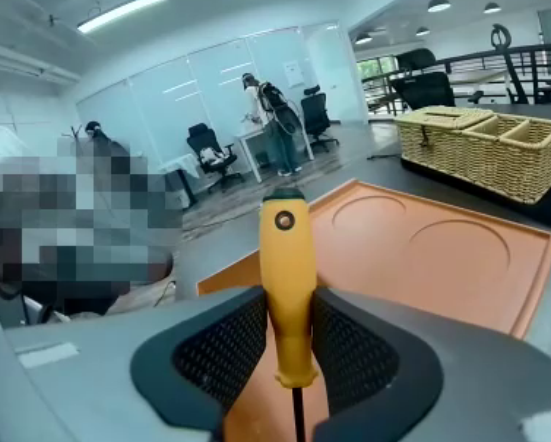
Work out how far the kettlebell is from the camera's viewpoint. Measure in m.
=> kettlebell not found
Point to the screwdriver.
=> (288, 283)
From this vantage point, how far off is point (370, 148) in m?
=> about 2.88 metres
